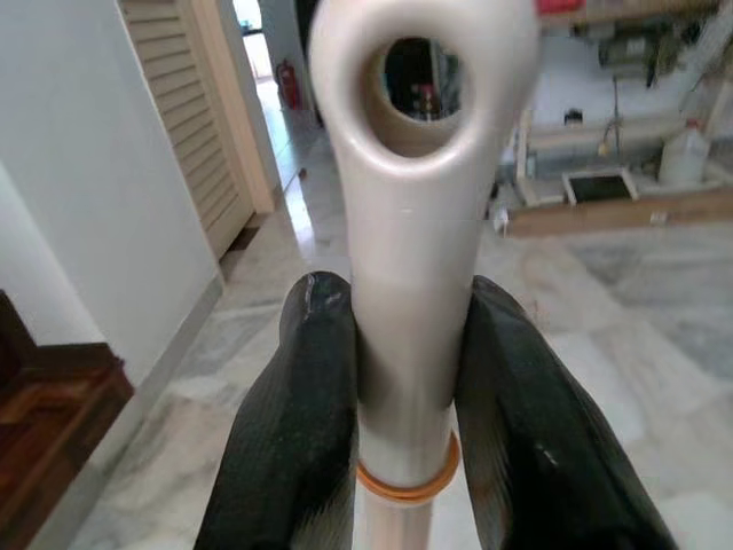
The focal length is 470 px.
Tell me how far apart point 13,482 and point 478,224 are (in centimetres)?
107.1

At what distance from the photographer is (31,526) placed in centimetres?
83.1

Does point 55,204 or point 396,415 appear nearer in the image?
point 396,415

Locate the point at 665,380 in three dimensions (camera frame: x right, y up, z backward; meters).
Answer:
(0.649, -0.237, -1.028)

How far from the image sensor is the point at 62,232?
38.07 inches

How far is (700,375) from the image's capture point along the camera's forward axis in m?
1.030

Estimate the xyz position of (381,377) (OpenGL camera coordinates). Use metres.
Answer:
(0.002, -0.018, -0.083)

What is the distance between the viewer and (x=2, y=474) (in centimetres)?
84.4

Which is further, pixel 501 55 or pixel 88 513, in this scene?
pixel 88 513

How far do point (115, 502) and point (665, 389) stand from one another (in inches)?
46.91

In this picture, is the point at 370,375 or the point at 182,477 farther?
the point at 182,477

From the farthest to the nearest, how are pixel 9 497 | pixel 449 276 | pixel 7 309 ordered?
pixel 7 309
pixel 9 497
pixel 449 276

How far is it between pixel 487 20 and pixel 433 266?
0.041 m

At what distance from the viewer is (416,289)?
71 millimetres

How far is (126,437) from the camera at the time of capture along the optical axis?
3.549 ft

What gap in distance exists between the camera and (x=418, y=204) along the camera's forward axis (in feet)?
0.207

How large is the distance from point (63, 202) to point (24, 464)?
51.7 cm

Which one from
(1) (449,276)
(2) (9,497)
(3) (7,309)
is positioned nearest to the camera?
(1) (449,276)

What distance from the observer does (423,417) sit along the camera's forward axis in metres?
0.090

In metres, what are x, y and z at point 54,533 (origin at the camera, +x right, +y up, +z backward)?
(-0.594, -0.485, -0.870)

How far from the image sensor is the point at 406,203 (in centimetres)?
6.3

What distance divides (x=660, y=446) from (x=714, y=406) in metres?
0.168

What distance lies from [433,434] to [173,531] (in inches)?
39.25
